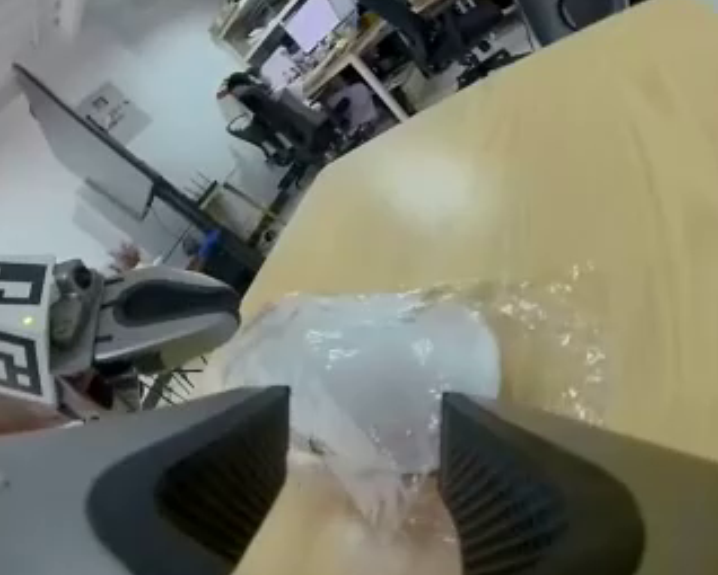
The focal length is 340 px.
camera-to-spot at pixel (238,273) distance: 245 cm
extra depth of the spot at pixel (418,116) over the spot at pixel (610,384): 32 cm
nearer the camera, the spot at pixel (324,98) or the spot at pixel (588,64): The spot at pixel (588,64)
depth reading for the spot at pixel (254,167): 349 cm
depth of the spot at pixel (646,156): 16 cm
